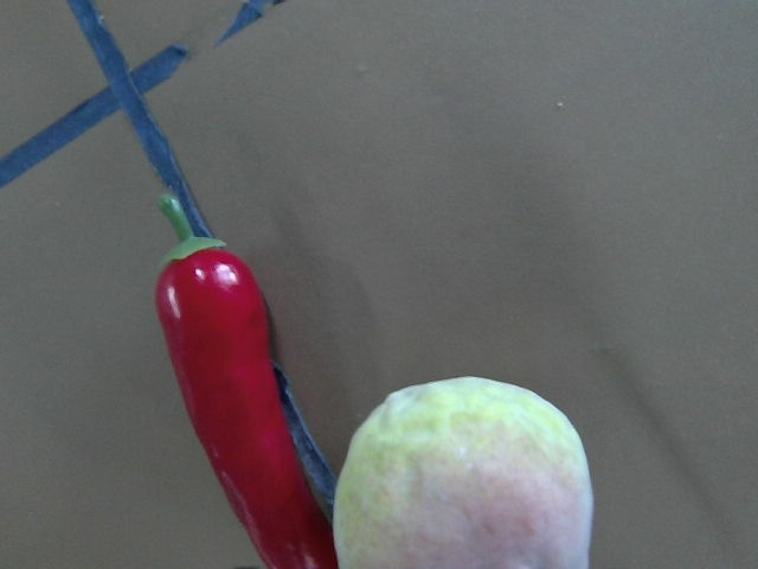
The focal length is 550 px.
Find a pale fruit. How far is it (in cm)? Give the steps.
Position in the image: (464, 474)
Opposite edges: (341, 472), (588, 472)
Size in pixels = 588 - 341 = 247 px
Actual size ≈ 6.4 cm
Depth = focal length · actual size / size in pixels = 550 · 6.4 / 247 = 14.3 cm
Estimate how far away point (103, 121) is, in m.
0.209
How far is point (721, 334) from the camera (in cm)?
17.8
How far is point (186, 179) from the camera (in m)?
0.205
